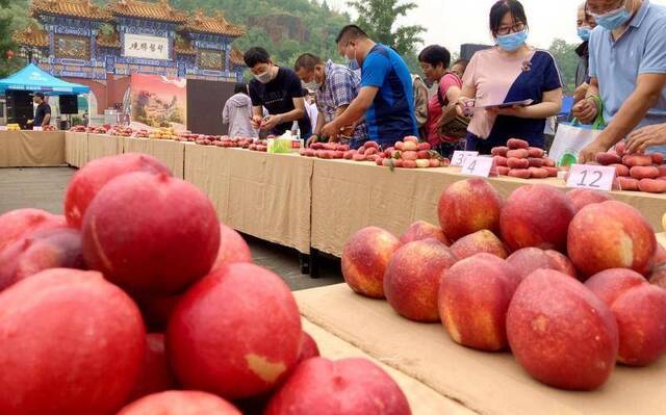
The real-world distance between pixel column 368, row 105 and the pile of peach at column 522, row 161 is approximately 1.56m.
A straight line from pixel column 328, row 183 to pixel column 182, row 355 would be 3.06m long.
The camera sees the pile of peach at column 522, row 161 at a depth of 3.94m.
Pixel column 368, row 105 lies at roughly 5.27m from the camera.
Comparing how far pixel column 328, row 183 and pixel column 118, row 341 are from the camera, the farther is pixel column 328, row 183.
